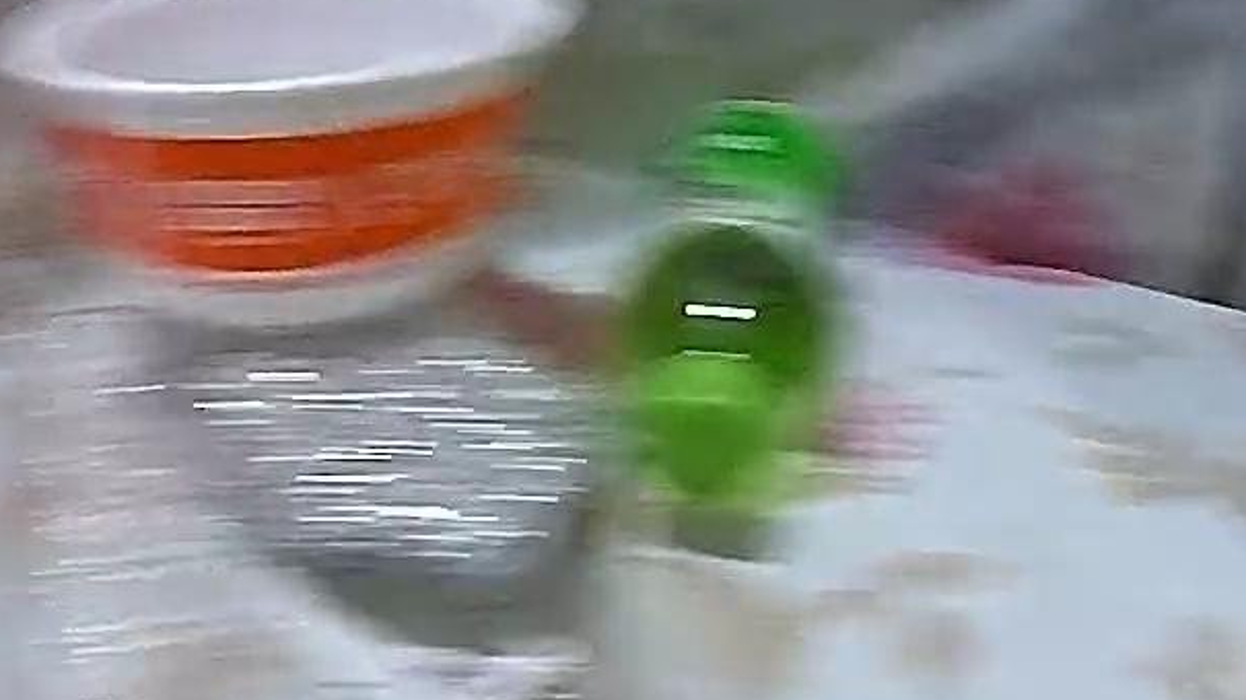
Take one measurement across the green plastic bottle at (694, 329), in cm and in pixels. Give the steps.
True size ~ 5.8 cm
Edges: (616, 329), (839, 329)
Apparent size = 839 - 616 = 223 px
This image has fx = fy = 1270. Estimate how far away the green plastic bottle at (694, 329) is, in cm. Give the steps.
Distance = focal length * true size / apparent size = 1270 * 5.8 / 223 = 33.0 cm
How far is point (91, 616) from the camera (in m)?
0.264
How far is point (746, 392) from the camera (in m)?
0.297
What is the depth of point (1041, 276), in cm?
48.1
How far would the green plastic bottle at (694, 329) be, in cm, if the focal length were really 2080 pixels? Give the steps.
Distance = focal length * true size / apparent size = 2080 * 5.8 / 223 = 54.1 cm
